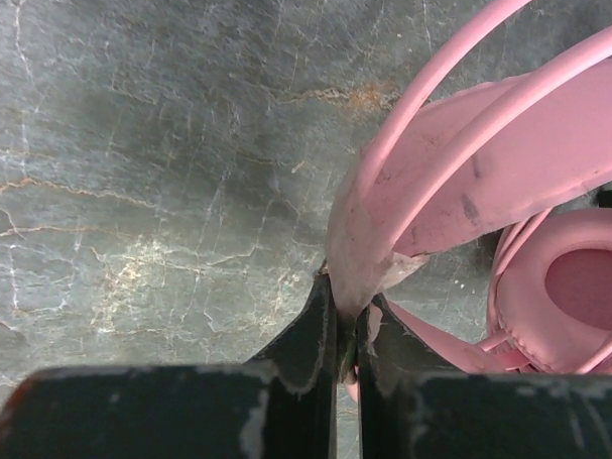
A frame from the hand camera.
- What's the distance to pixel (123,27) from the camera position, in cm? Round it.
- 13 cm
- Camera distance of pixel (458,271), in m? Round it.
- 0.24 m
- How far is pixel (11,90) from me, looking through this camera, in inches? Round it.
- 5 in
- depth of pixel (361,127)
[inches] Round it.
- 7 in
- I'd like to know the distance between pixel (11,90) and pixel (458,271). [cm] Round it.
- 21 cm
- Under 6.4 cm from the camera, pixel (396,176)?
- no
